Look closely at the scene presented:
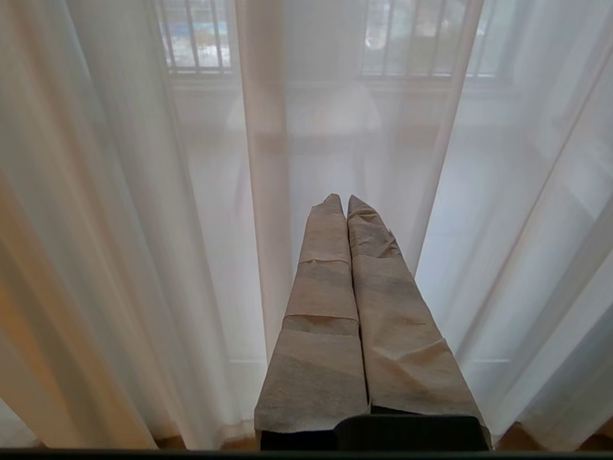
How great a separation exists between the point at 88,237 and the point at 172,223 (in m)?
0.129

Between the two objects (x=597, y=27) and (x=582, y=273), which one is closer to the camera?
(x=597, y=27)

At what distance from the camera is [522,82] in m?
0.537

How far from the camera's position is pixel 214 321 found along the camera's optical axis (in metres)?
0.795

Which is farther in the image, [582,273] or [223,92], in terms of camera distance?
[582,273]

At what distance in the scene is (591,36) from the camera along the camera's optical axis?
0.502 m

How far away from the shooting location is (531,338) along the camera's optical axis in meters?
0.872

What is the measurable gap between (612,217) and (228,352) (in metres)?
0.738

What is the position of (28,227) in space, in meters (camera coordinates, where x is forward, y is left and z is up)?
(0.569, 0.381, 0.003)

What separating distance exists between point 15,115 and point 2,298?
26.0cm

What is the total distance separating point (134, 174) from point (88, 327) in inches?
11.95

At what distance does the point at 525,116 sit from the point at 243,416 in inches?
34.90

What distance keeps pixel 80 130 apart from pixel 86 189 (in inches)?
3.54

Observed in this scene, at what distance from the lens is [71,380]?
0.741m

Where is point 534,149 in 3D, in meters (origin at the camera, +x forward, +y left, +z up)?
(0.600, -0.330, 0.116)

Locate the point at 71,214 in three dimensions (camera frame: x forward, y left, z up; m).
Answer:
(0.606, 0.343, 0.023)

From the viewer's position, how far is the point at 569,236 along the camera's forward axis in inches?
27.28

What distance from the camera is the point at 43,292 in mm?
625

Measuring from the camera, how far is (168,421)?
92.5 centimetres

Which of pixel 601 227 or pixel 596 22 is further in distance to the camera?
pixel 601 227

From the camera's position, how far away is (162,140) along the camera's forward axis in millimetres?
564
